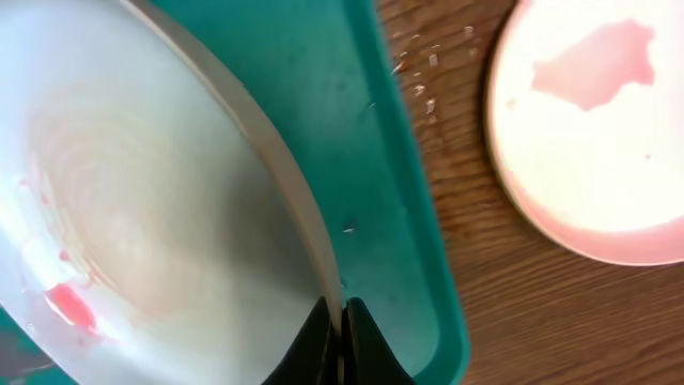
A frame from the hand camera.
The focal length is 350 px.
[INFO] extra depth of the spot at <406, 286> over the plate seen at <149, 203>: 84 mm
[INFO] the tray seen at <401, 224> distance from viewpoint: 215 mm
[INFO] distance the tray seen at <401, 224> to the plate seen at <149, 203>: 139 mm
[INFO] depth margin the spot at <675, 202> over the spot at <359, 350>: 141 mm
[INFO] the spot at <422, 203> to the spot at <532, 310> dist: 106 mm
